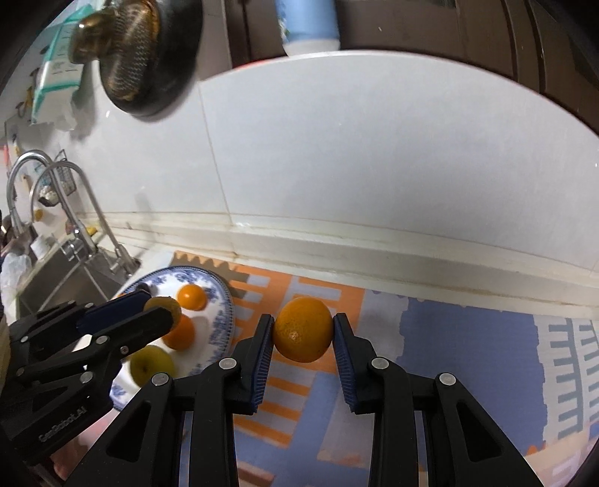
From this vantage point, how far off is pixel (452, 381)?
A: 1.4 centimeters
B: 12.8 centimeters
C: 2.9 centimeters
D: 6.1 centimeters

D: 6.1 centimeters

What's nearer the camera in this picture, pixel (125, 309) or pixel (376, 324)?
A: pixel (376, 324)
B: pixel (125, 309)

B: pixel (125, 309)

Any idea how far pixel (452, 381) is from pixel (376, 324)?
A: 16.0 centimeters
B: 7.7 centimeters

A: 16.0 centimeters

